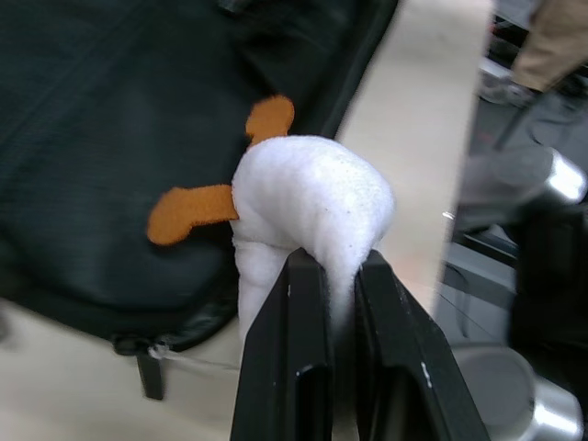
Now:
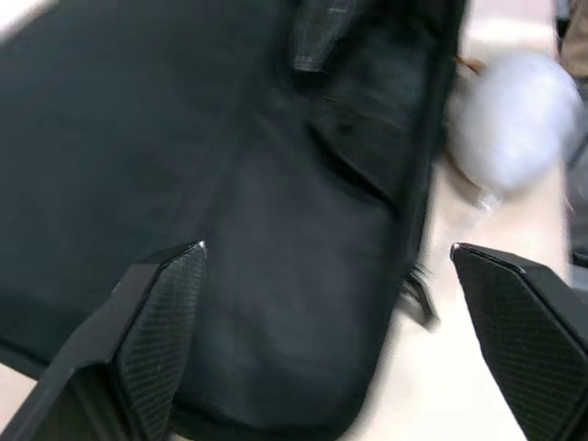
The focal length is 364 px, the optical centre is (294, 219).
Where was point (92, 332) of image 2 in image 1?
on the gripper
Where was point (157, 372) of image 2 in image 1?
on the gripper
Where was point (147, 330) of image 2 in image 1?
on the gripper
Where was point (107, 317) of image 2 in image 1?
on the gripper
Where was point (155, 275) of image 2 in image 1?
on the gripper
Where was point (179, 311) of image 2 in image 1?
on the gripper
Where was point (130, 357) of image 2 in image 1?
on the gripper
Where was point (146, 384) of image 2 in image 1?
on the gripper
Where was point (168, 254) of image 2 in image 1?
on the gripper
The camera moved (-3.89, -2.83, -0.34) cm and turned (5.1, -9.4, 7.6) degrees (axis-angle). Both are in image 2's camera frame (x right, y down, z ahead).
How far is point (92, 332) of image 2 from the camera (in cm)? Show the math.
In image 1: it moves with the camera, so can't triangulate
Depth ≈ 6.1 cm
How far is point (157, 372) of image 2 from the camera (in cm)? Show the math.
In image 1: it moves with the camera, so can't triangulate
Depth ≈ 6.8 cm
